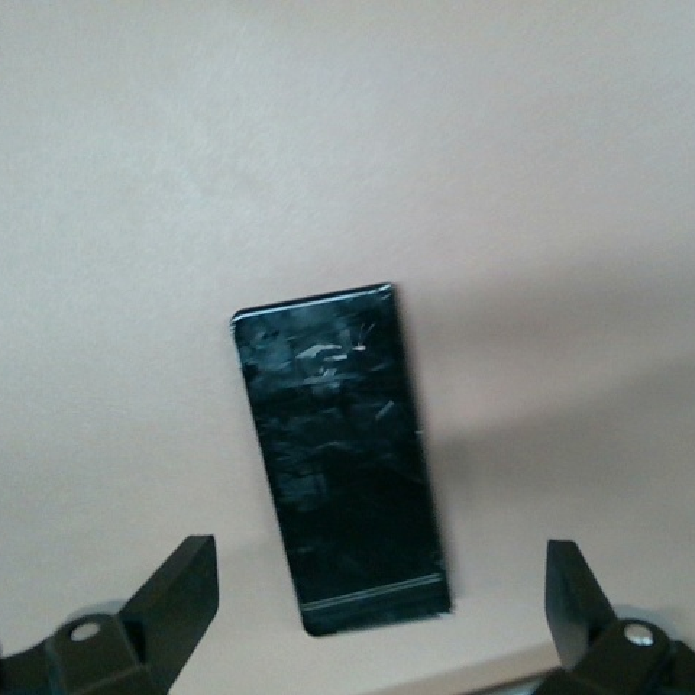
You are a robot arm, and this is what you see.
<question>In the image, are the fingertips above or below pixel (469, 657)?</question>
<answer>The fingertips appear above pixel (469, 657) in the image.</answer>
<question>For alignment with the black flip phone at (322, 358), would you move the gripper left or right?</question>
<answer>For the black flip phone at (322, 358), it's left.</answer>
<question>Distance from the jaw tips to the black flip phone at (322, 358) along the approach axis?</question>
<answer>8.3 cm or so.</answer>
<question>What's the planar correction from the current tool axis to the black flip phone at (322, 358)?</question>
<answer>You'd move 3.2 cm left and 4.7 cm up.</answer>
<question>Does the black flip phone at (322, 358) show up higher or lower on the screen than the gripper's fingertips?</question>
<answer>In the photo, the black flip phone at (322, 358) appears higher than the gripper's fingertips.</answer>
